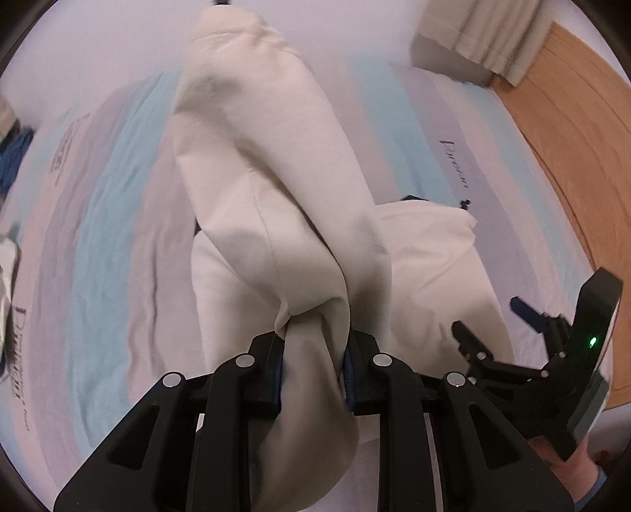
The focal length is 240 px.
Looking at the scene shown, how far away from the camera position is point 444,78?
0.592m

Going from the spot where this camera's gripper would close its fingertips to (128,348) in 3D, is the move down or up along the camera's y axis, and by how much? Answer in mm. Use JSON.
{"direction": "down", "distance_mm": 69}

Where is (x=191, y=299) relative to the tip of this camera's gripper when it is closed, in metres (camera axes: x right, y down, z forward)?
(-0.139, 0.011, 0.121)

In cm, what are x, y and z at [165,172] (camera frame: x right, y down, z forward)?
(-25.3, -14.8, 34.0)

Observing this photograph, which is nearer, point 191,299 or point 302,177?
point 302,177

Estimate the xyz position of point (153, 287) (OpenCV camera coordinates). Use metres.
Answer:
(-0.194, 0.034, 0.248)

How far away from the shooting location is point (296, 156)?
0.097 meters

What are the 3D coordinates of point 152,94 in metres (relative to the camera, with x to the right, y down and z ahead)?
(-0.417, -0.429, 0.414)

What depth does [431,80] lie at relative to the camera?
1.863ft

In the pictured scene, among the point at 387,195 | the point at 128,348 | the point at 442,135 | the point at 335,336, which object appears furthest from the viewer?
the point at 442,135

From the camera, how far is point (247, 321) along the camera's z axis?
126 millimetres

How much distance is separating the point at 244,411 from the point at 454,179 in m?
0.526

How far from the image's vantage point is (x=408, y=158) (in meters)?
0.421

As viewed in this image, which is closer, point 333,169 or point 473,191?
point 333,169

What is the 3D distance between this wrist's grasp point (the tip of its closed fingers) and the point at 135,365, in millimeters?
235

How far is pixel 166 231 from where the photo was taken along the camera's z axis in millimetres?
281

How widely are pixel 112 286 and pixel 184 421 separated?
28.5 centimetres

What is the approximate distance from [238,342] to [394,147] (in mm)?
455

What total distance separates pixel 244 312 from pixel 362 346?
68 millimetres

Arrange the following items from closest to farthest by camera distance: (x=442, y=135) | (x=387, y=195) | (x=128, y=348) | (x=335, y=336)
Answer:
(x=335, y=336) → (x=128, y=348) → (x=387, y=195) → (x=442, y=135)

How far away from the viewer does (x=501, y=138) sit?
528mm

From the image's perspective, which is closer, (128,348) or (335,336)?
(335,336)

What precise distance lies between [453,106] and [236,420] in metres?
0.833

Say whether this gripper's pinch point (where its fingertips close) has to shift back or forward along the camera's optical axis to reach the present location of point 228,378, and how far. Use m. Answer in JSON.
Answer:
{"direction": "back", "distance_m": 0.063}

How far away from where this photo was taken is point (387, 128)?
1.470 feet

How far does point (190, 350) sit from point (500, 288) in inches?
18.18

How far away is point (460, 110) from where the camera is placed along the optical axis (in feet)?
1.762
